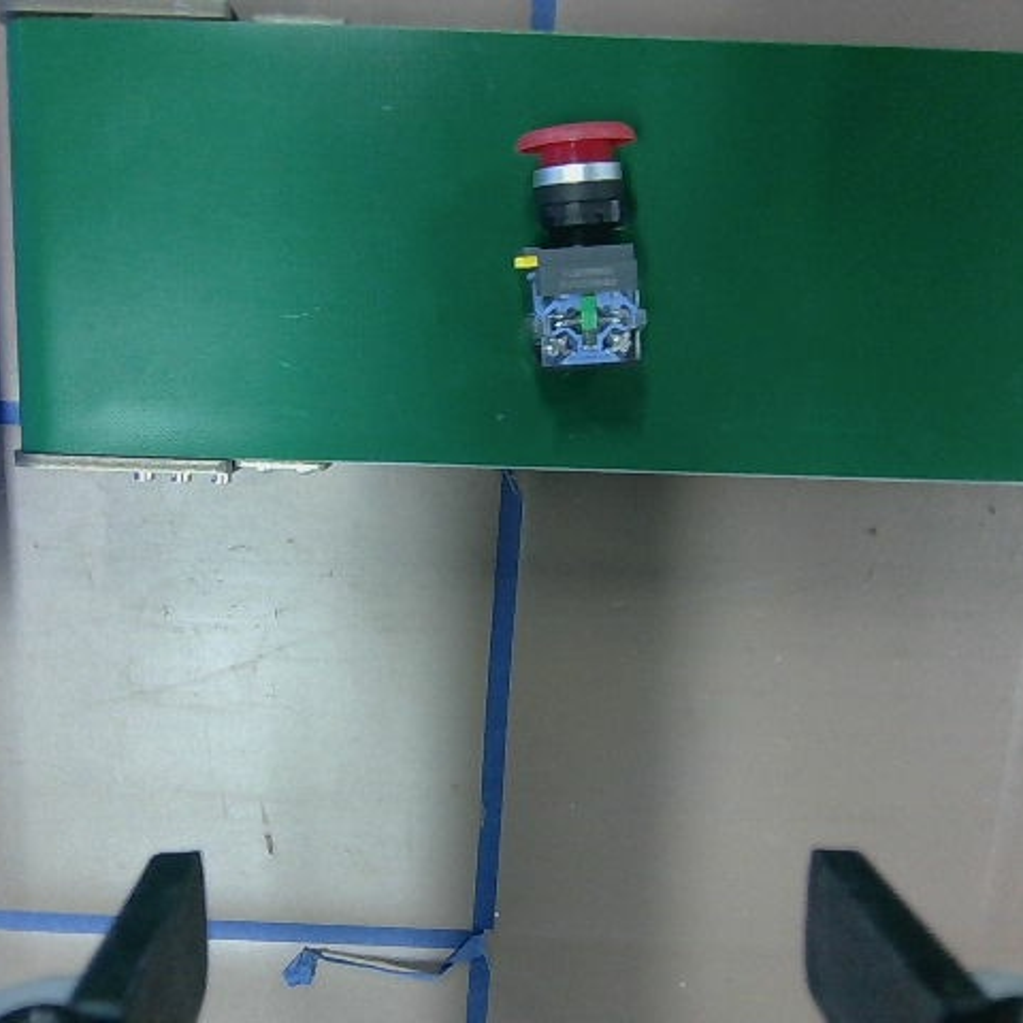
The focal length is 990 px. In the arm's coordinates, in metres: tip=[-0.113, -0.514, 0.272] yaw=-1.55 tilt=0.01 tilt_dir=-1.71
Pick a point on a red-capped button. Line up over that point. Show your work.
Red-capped button: pixel (587, 139)
Where the gripper would land: (462, 571)
Error right in the image ~ 0.043 m
Error up in the image ~ 0.165 m
Image right, in the arm's axes = (cos(yaw), sin(yaw)) = (cos(-1.55), sin(-1.55)) = (0.021, -1.000)
Image up, in the arm's axes = (-sin(yaw), cos(yaw)) = (1.000, 0.021)
Move = error right * image right + error up * image up = 0.043 * (0.021, -1.000) + 0.165 * (1.000, 0.021) = (0.166, -0.040) m
New position = tip + move = (-0.113, -0.514) + (0.166, -0.040) = (0.053, -0.554) m
Distance to move = sqrt(0.166**2 + (-0.040)**2) = 0.171 m
Lined up to begin with (within 0.02 m)? 0.171 >= 0.02, so no
